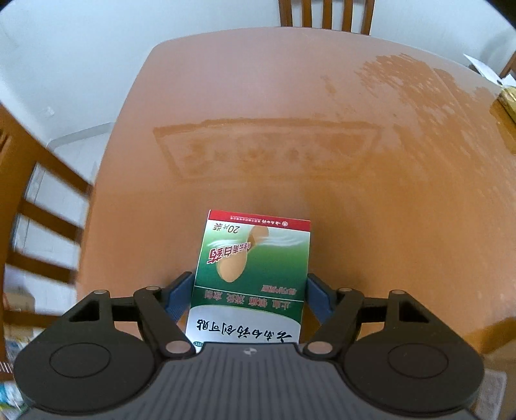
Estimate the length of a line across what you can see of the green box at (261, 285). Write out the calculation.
Real span ~ 5.9 cm
Opposite edges: (194, 278), (305, 291)
Apparent span = sqrt((305 - 194)**2 + (291 - 278)**2) = 112 px
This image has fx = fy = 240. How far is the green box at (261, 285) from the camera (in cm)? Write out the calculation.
Distance = focal length * real span / apparent span = 240 * 5.9 / 112 = 12.6 cm
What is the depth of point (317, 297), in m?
0.107
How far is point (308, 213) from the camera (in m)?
0.187
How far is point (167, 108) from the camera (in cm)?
24.1
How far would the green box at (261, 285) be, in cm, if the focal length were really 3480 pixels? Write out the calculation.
Distance = focal length * real span / apparent span = 3480 * 5.9 / 112 = 183.3 cm
